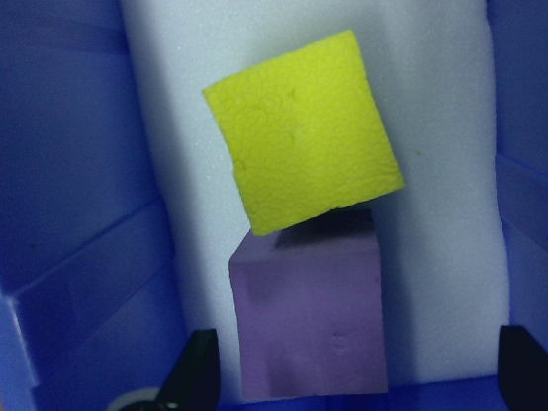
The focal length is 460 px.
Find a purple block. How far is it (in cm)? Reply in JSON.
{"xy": [309, 317], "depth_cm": 17.6}
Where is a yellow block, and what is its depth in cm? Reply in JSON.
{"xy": [302, 144], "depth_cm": 16.2}
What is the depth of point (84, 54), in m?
0.19
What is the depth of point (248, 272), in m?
0.17
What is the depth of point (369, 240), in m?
0.18
